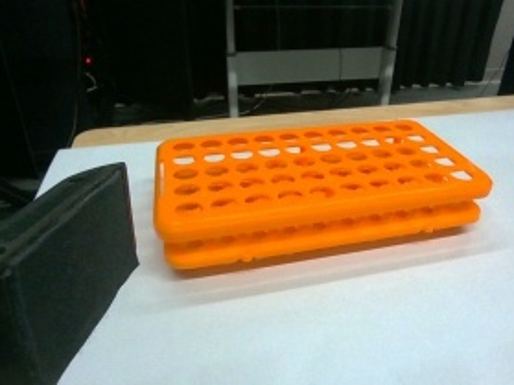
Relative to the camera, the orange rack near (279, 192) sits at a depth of 27.8 cm.
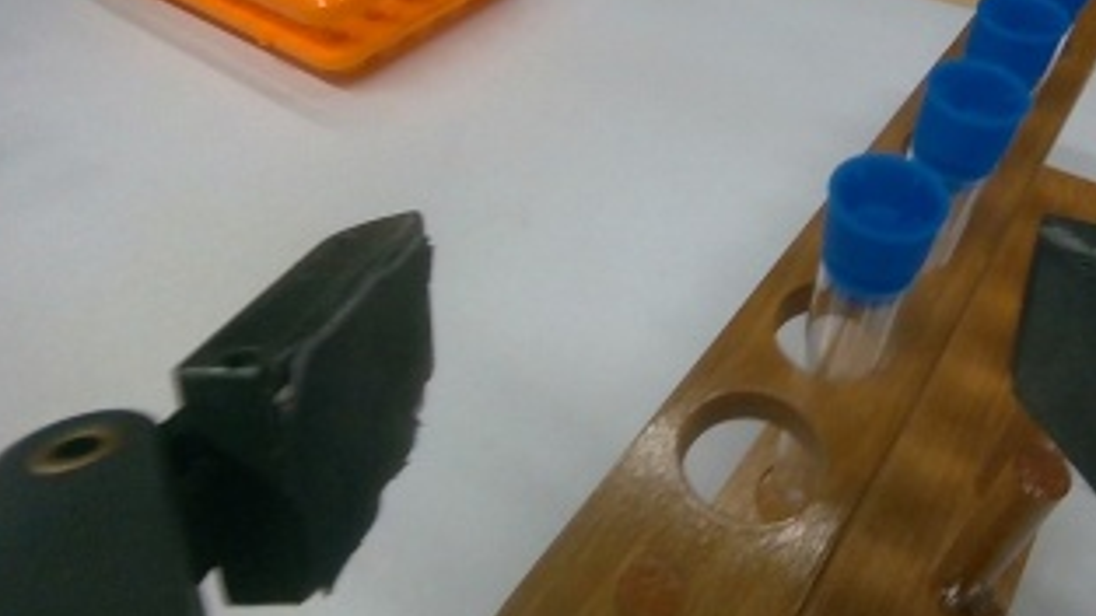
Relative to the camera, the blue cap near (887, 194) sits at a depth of 11.0 cm.
